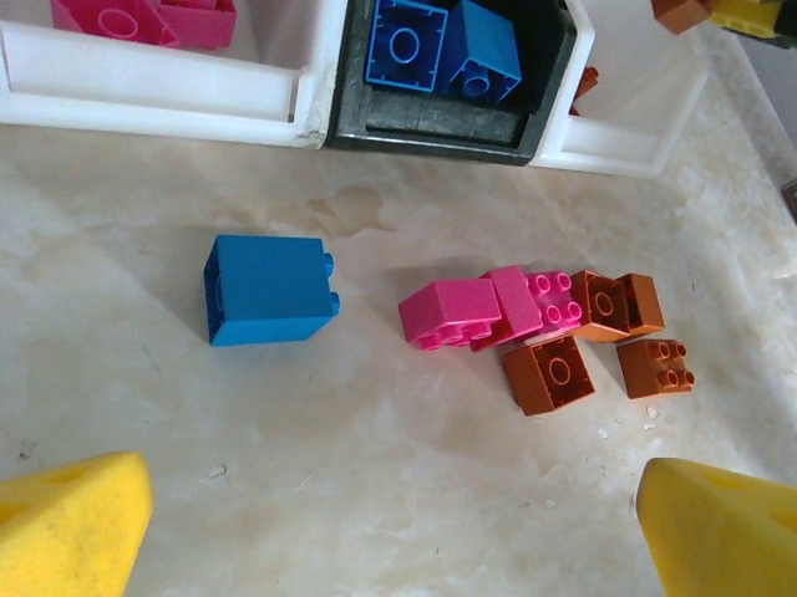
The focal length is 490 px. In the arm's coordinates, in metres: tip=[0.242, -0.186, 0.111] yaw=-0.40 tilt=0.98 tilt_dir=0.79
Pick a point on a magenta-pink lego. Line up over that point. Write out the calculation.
Magenta-pink lego: at (452, 311)
Going straight down, the gripper lands at: (257, 498)
Gap right in the image ≈ 0.062 m
Gap up in the image ≈ 0.073 m
Image right, in the arm's axes = (cos(yaw), sin(yaw)) = (cos(-0.40), sin(-0.40)) = (0.921, -0.389)
Image up, in the arm's axes = (-sin(yaw), cos(yaw)) = (0.389, 0.921)
Move = gap right · image right + gap up · image up = 0.062 · (0.921, -0.389) + 0.073 · (0.389, 0.921) = (0.085, 0.043) m
Goal = tip + move = (0.242, -0.186) + (0.085, 0.043) = (0.327, -0.143) m
Distance to move = √(0.085² + 0.043²) = 0.095 m
Lined up already (within 0.02 m)? 0.095 ≥ 0.02, so no
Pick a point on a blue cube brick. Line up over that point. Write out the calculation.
Blue cube brick: at (267, 282)
Going straight down, the gripper lands at: (257, 498)
Gap right in the image ≈ -0.014 m (measured in the arm's xy plane; from this camera angle, the point appears right of the landing spot)
Gap up in the image ≈ 0.068 m
Image right, in the arm's axes = (cos(yaw), sin(yaw)) = (cos(-0.40), sin(-0.40)) = (0.921, -0.389)
Image up, in the arm's axes = (-sin(yaw), cos(yaw)) = (0.389, 0.921)
Move = gap right · image right + gap up · image up = -0.014 · (0.921, -0.389) + 0.068 · (0.389, 0.921) = (0.014, 0.068) m
Goal = tip + move = (0.242, -0.186) + (0.014, 0.068) = (0.256, -0.118) m
Distance to move = √(0.014² + 0.068²) = 0.069 m
Lined up already (within 0.02 m)? 0.069 ≥ 0.02, so no
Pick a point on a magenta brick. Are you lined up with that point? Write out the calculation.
Magenta brick: at (521, 317)
Going straight down, the gripper lands at: (257, 498)
Gap right in the image ≈ 0.100 m
Gap up in the image ≈ 0.078 m
Image right, in the arm's axes = (cos(yaw), sin(yaw)) = (cos(-0.40), sin(-0.40)) = (0.921, -0.389)
Image up, in the arm's axes = (-sin(yaw), cos(yaw)) = (0.389, 0.921)
Move = gap right · image right + gap up · image up = 0.100 · (0.921, -0.389) + 0.078 · (0.389, 0.921) = (0.122, 0.033) m
Goal = tip + move = (0.242, -0.186) + (0.122, 0.033) = (0.364, -0.153) m
Distance to move = √(0.122² + 0.033²) = 0.126 m
Lined up (within 0.02 m)? 0.126 ≥ 0.02, so no
